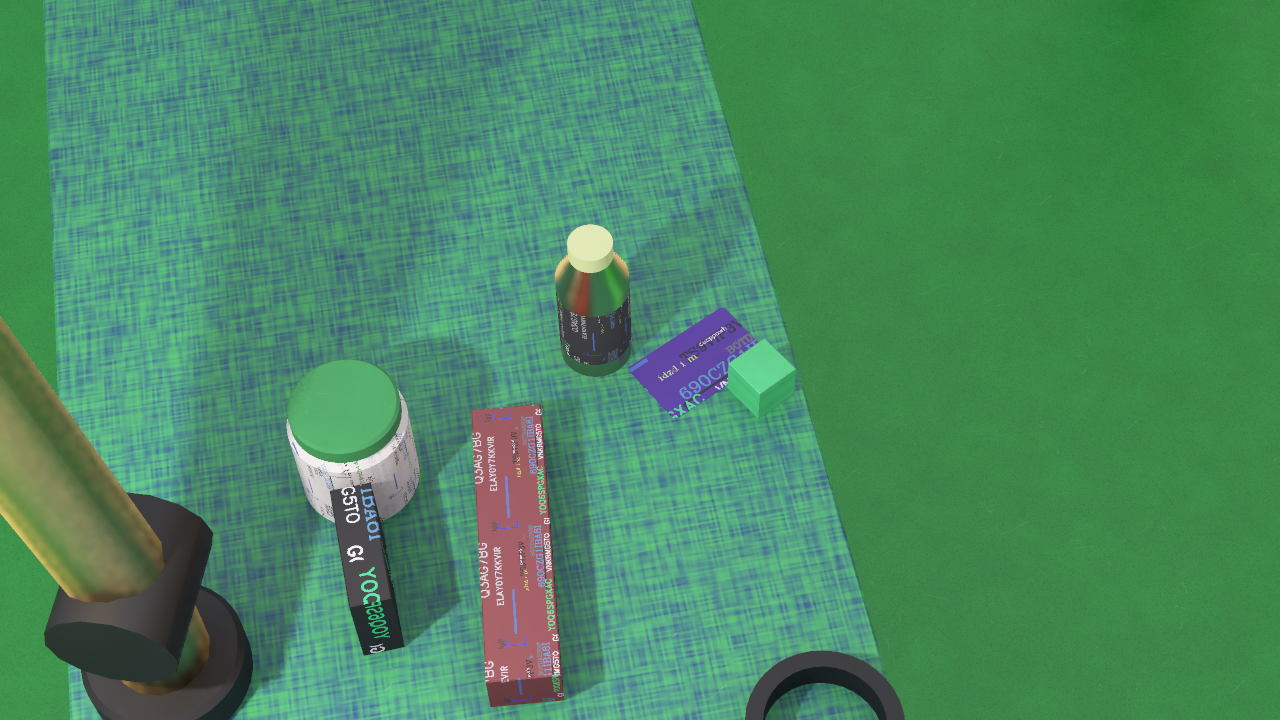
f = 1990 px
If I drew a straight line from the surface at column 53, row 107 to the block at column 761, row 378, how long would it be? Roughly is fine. ~2 feet
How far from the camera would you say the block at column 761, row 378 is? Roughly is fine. ~4 feet
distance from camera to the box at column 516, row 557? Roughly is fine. ~4 feet
